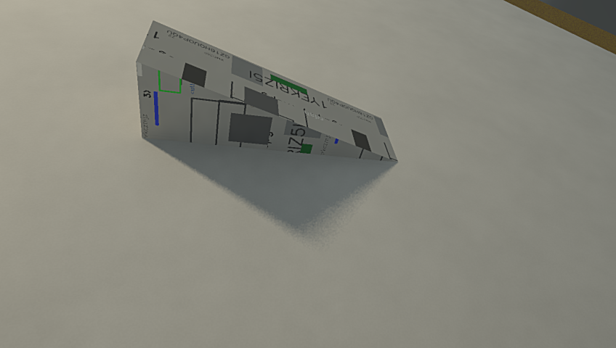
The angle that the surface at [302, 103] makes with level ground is 17 degrees.
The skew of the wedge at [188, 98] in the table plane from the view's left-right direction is 6 degrees.
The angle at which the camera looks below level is 41 degrees.
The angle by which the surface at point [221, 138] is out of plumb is 0 degrees.
